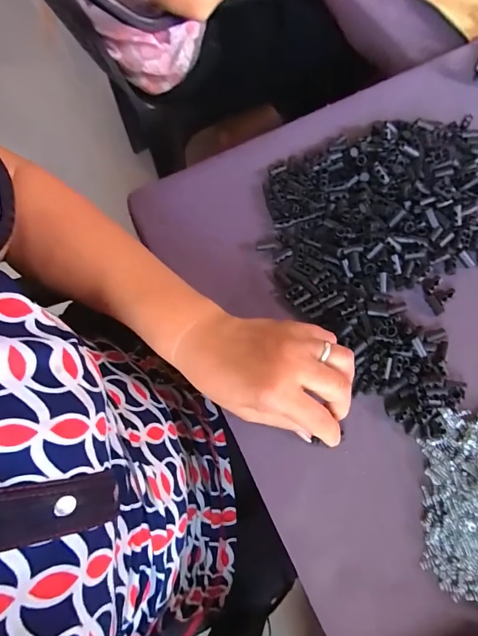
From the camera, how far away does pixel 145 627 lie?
271mm

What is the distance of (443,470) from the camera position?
10.33 inches

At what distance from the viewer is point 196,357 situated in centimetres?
27.3

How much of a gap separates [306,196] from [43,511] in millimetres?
321

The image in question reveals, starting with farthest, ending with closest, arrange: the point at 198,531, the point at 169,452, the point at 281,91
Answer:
1. the point at 281,91
2. the point at 198,531
3. the point at 169,452

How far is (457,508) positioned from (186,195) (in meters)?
0.371

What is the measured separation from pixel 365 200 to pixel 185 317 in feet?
0.666

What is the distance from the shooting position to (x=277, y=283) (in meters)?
0.344

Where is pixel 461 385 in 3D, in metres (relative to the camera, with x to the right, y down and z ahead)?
(0.186, 0.057, 0.283)

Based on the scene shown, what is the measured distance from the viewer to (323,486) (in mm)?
280

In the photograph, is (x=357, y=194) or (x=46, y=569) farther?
(x=357, y=194)

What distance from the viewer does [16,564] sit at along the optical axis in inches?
7.32

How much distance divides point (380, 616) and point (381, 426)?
136 mm

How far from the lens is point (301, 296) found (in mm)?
336

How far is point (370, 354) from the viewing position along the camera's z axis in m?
0.300

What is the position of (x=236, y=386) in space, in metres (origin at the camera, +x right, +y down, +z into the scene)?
(0.000, 0.048, 0.253)

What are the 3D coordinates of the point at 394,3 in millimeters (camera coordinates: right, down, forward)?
(214, -422, 514)

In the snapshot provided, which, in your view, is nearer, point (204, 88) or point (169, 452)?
point (169, 452)

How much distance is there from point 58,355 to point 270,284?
18.6cm

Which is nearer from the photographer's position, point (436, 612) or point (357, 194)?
point (436, 612)

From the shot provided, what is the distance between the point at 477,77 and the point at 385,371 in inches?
14.21

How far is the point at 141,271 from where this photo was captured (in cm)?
31.7

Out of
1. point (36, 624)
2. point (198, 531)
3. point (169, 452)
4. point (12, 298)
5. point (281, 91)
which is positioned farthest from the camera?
point (281, 91)
